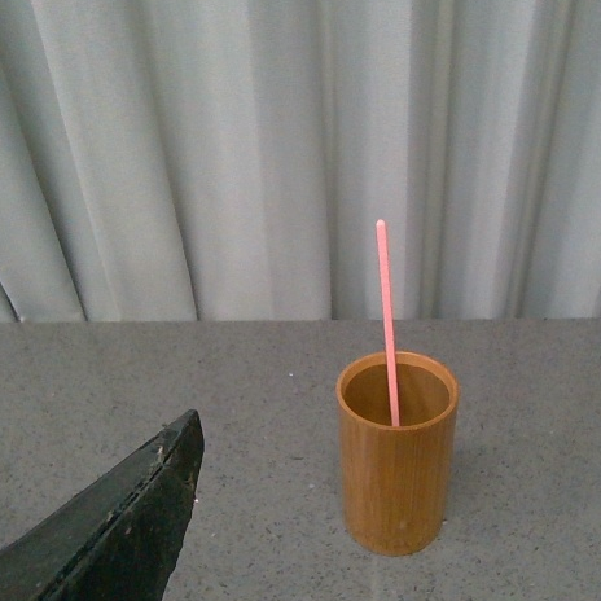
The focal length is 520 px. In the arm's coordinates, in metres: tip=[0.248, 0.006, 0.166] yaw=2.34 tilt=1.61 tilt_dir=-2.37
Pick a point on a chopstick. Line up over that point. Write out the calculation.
Chopstick: pixel (387, 316)
Spot straight below the gripper: below the picture
Offset right in the picture ≈ 0.005 m
Offset up in the picture ≈ 0.251 m
Picture right, in the arm's axes = (cos(yaw), sin(yaw)) = (cos(2.34), sin(2.34)) = (-0.696, 0.718)
Picture up, in the arm's axes = (-sin(yaw), cos(yaw)) = (-0.718, -0.696)
Move = offset right × picture right + offset up × picture up = 0.005 × (-0.696, 0.718) + 0.251 × (-0.718, -0.696) = (-0.184, -0.171) m
Goal = tip + move = (0.248, 0.006) + (-0.184, -0.171) = (0.064, -0.165) m
Distance to move = √((-0.184)² + (-0.171)²) = 0.251 m
Lined up to begin with (within 0.02 m)? 0.251 ≥ 0.02, so no
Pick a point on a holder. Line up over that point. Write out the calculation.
Holder: pixel (395, 457)
Spot straight below the gripper: below the picture
Offset right in the picture ≈ 0.006 m
Offset up in the picture ≈ 0.169 m
Picture right, in the arm's axes = (cos(yaw), sin(yaw)) = (cos(2.34), sin(2.34)) = (-0.696, 0.718)
Picture up, in the arm's axes = (-sin(yaw), cos(yaw)) = (-0.718, -0.696)
Move = offset right × picture right + offset up × picture up = 0.006 × (-0.696, 0.718) + 0.169 × (-0.718, -0.696) = (-0.126, -0.113) m
Goal = tip + move = (0.248, 0.006) + (-0.126, -0.113) = (0.122, -0.107) m
Distance to move = √((-0.126)² + (-0.113)²) = 0.169 m
Lined up to begin with (within 0.02 m)? 0.169 ≥ 0.02, so no
